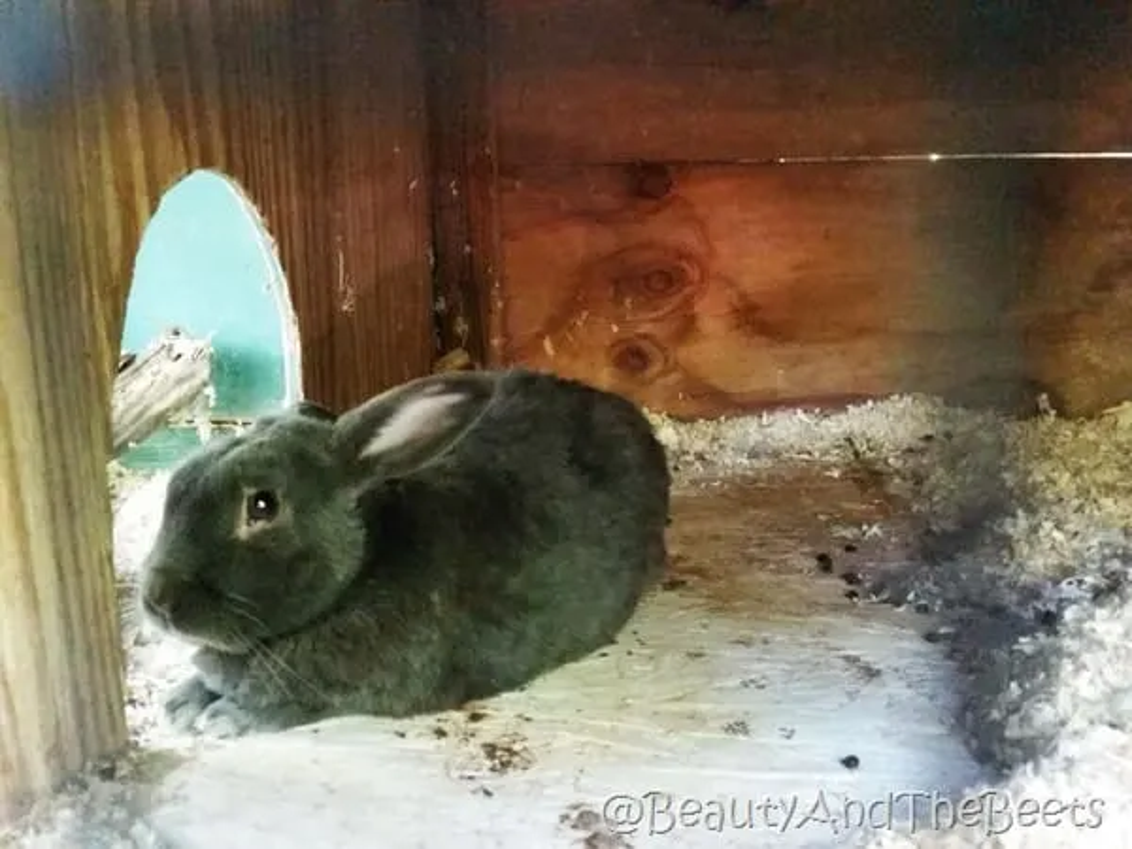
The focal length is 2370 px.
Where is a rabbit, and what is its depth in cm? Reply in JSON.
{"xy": [404, 549], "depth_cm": 142.5}
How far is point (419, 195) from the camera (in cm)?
189.2
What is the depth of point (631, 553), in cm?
153.8
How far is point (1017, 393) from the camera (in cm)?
198.2
